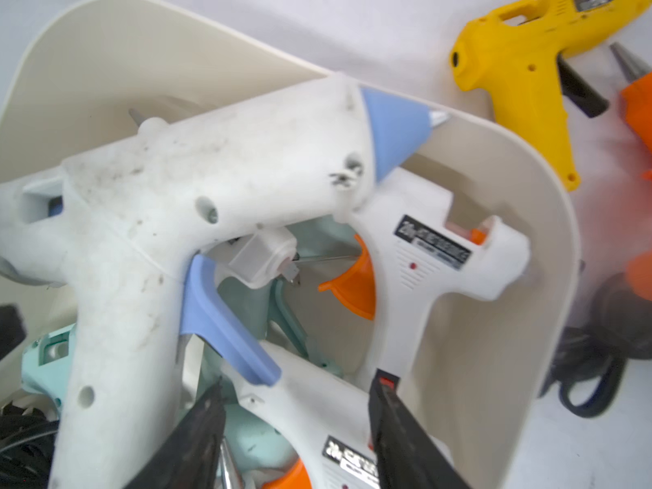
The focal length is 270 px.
Q1. Suppose the pale blue trigger at (210, 320) and the white glue gun at (104, 225) swapped spots. In the image, which side of the pale blue trigger at (210, 320) would the white glue gun at (104, 225) then be on: right or left?
A. left
B. right
A1. B.

Q2. If the goal is to get the pale blue trigger at (210, 320) nearer the photo's vertical midline, should I tap its right or left side?
A. left
B. right
A2. A.

Q3. Poking the white glue gun at (104, 225) so it moves away from the image's vertical centre line: right or left side?
A. left
B. right
A3. B.

